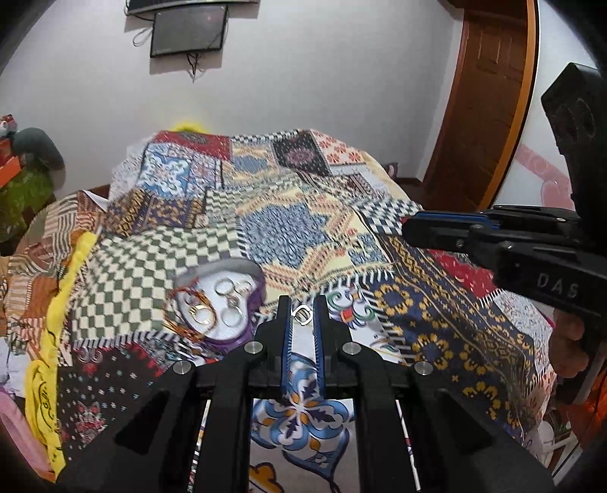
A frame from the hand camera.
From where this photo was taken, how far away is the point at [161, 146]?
~47.0 cm
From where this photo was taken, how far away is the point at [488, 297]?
~24.3 cm
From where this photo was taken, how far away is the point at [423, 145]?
~188.2 cm
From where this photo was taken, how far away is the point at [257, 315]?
~23.6 cm
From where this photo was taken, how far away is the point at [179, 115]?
~104.4 cm
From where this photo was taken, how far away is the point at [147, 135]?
~102.2 cm
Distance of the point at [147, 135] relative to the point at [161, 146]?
~87.5 cm
